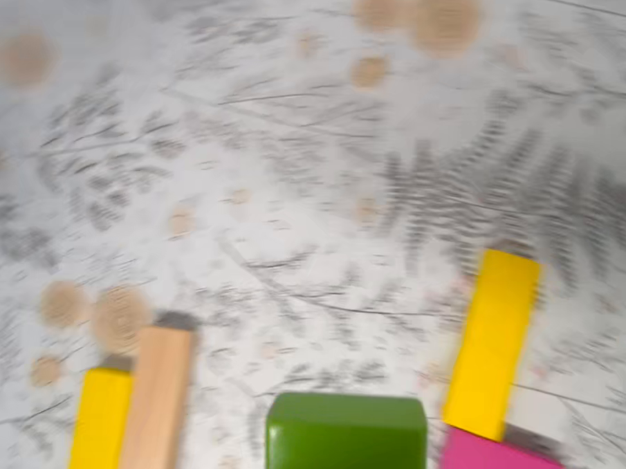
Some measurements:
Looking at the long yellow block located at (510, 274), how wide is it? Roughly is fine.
Approximately 3 centimetres.
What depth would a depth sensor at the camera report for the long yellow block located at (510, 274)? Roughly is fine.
Approximately 25 centimetres.
